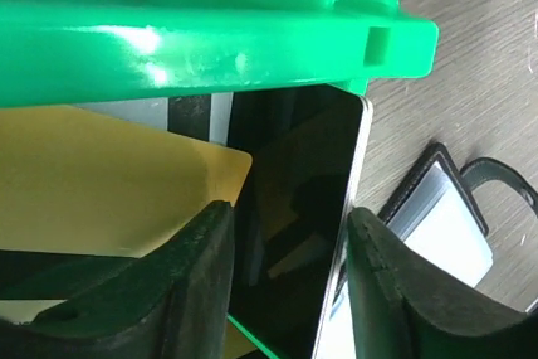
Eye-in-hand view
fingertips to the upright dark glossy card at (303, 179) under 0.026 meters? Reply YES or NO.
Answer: YES
